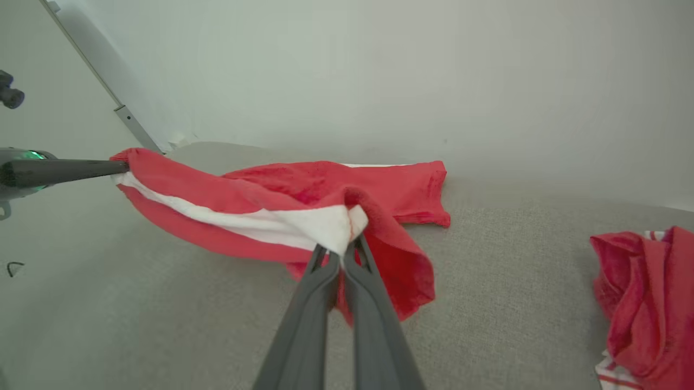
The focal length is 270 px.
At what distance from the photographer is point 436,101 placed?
0.497 m

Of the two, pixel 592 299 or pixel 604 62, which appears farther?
pixel 604 62

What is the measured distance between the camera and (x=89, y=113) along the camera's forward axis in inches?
31.18

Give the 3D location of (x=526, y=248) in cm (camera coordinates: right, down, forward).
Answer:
(17.5, 5.3, 25.4)

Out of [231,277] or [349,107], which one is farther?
[349,107]

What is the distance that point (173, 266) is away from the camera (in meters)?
0.326

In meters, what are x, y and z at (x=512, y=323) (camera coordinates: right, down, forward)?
(0.133, 0.103, 0.208)

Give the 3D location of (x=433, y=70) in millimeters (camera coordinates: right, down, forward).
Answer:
(154, -215, 460)

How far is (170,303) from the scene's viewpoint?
11.39 inches

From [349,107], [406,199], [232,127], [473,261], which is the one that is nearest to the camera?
[473,261]

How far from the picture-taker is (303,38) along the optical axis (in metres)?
0.534

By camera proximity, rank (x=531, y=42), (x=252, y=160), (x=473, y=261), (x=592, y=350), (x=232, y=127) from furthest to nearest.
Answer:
(x=232, y=127), (x=252, y=160), (x=531, y=42), (x=473, y=261), (x=592, y=350)

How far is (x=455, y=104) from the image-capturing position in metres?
0.486

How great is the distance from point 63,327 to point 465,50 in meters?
0.672

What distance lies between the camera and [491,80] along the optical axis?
428 mm

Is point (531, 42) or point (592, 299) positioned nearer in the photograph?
point (592, 299)

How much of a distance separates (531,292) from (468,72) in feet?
1.178

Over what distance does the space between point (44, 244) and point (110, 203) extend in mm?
126

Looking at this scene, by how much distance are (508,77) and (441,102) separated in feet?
0.373

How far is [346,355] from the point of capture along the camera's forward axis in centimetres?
21.4

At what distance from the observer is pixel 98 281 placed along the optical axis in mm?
352

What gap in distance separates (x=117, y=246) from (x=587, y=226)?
60.3cm

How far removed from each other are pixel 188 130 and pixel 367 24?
0.810 meters
